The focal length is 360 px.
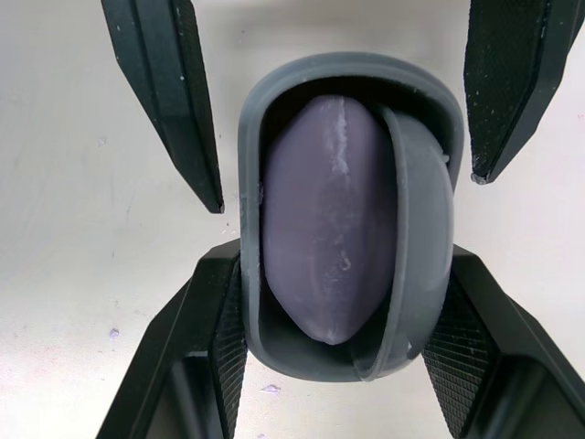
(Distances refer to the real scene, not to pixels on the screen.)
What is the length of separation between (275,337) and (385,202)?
36 mm

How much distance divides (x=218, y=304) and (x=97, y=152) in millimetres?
107

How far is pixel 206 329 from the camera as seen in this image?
6.0cm

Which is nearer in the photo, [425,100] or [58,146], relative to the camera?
[425,100]

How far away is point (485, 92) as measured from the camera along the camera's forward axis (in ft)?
0.267

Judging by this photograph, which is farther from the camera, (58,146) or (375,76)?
(58,146)

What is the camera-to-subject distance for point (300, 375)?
0.075 meters

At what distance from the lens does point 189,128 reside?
2.74 inches

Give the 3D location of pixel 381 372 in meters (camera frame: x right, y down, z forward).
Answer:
(0.016, 0.029, 0.067)

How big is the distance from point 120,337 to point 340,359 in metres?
0.110

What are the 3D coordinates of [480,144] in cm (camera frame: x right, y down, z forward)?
(4.1, -1.7, 7.9)

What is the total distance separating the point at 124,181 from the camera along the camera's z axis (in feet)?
0.460

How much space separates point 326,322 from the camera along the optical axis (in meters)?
0.064

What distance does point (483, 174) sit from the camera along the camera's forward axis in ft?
0.249

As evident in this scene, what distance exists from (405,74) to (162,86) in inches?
1.85

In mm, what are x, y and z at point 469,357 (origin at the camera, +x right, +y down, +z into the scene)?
(31, 24, 62)

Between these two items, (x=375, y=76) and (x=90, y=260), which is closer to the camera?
(x=375, y=76)

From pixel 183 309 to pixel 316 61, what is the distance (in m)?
0.050

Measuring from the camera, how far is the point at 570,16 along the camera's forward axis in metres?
0.067

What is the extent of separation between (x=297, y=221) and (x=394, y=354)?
0.030 metres

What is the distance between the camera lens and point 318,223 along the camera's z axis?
60mm
